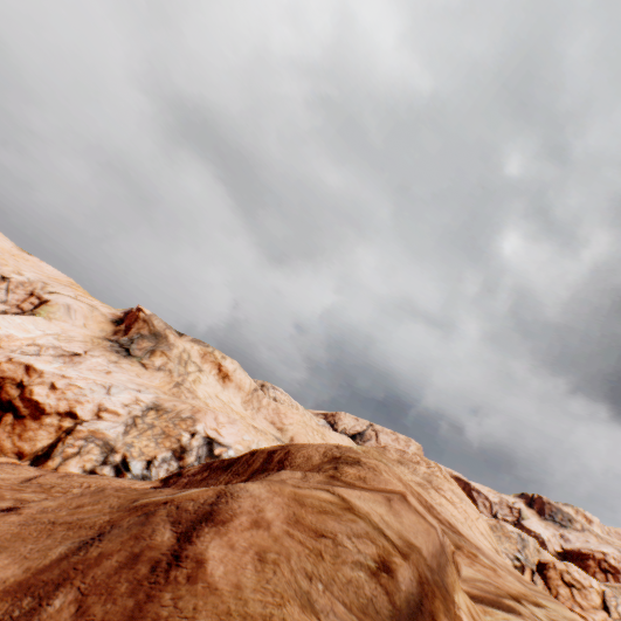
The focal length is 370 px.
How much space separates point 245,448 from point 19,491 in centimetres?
1831

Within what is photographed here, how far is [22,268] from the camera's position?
3615 centimetres

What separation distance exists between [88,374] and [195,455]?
343 inches

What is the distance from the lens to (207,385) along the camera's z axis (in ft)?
120

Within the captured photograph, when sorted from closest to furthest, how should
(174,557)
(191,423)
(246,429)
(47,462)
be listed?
(174,557) < (47,462) < (191,423) < (246,429)

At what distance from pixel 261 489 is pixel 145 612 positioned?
3041 mm

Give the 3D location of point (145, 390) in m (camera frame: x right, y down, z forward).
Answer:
(-12.17, 6.04, 27.84)

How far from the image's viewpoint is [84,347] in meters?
31.5

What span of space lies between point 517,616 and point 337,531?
12.8 feet

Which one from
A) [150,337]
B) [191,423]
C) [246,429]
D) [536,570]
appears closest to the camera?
[191,423]

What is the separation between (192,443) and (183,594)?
21.0 m

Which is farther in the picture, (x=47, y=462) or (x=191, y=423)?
(x=191, y=423)

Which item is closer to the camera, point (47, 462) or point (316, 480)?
point (316, 480)

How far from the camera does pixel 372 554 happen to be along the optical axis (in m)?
5.12

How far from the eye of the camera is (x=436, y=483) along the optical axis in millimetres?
13476

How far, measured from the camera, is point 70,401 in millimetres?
22104

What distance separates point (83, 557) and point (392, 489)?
5.81m

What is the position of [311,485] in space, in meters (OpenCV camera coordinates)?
(0.03, 3.40, 7.00)

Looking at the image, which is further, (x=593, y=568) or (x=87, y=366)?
(x=593, y=568)

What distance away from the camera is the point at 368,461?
31.9 ft

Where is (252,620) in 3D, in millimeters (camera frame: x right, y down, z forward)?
(-509, 2732, 3143)

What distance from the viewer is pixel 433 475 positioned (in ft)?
46.1

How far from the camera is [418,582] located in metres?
5.05
